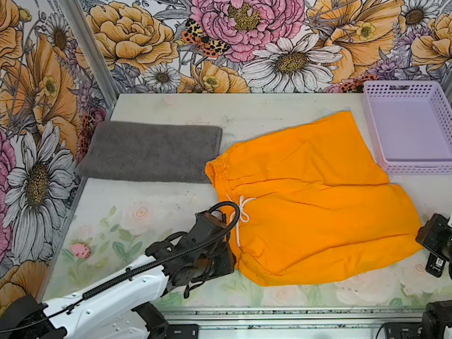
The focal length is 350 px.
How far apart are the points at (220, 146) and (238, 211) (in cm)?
39.2
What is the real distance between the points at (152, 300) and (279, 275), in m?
0.330
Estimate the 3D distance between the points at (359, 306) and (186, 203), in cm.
51.2
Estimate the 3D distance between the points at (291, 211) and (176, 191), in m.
0.332
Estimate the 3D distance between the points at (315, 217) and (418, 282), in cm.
28.6
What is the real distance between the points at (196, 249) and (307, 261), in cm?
30.5
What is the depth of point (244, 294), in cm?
82.5
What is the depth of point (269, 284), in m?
0.818
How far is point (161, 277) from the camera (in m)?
0.572
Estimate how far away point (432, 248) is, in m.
0.655
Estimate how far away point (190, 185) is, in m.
1.008
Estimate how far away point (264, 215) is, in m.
0.929
